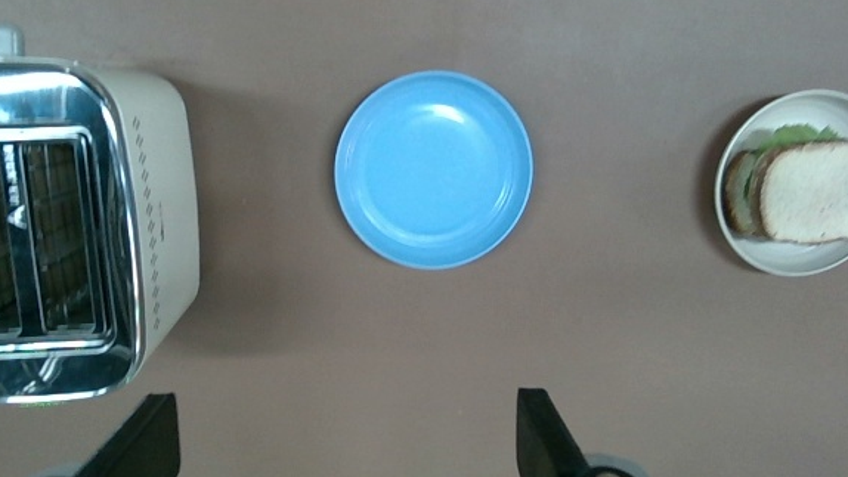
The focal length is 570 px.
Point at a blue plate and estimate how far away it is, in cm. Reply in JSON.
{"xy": [433, 170], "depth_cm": 58.8}
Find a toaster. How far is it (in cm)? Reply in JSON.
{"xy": [55, 219], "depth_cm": 42.5}
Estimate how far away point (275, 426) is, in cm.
63.0
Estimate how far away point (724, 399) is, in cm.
65.8
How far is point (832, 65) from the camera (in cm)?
60.5
